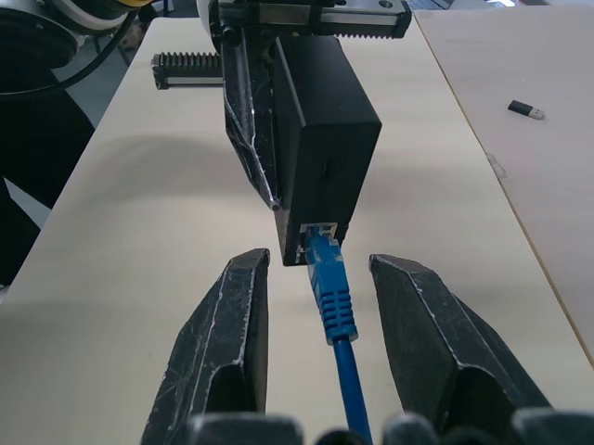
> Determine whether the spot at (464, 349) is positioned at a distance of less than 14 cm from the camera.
Yep.
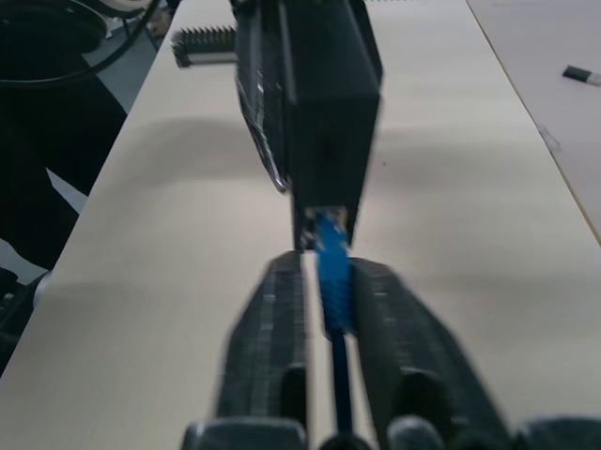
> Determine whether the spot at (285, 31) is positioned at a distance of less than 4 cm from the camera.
Nope.
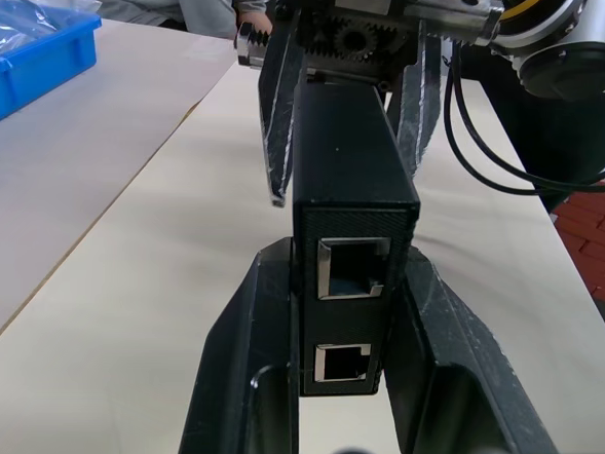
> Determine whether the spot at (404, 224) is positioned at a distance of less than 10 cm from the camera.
Yep.
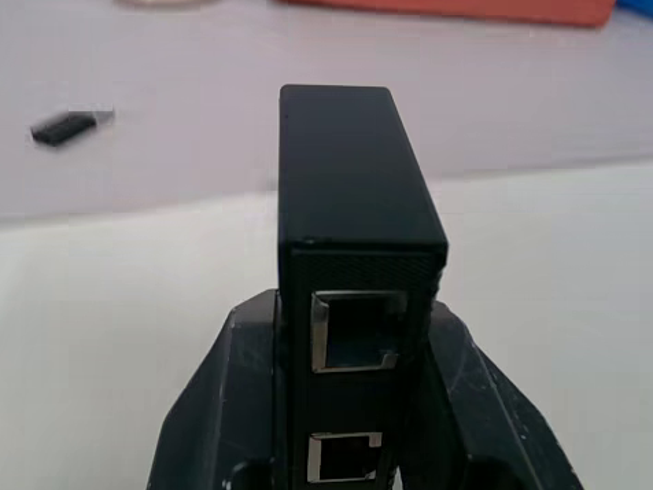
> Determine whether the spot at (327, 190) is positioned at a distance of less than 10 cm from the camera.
Yep.
